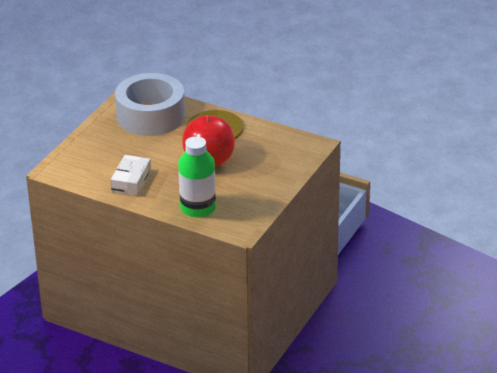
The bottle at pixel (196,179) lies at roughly 7.9 ft from the camera.
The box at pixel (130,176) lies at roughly 8.1 ft from the camera.
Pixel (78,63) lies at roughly 16.5 ft from the camera.
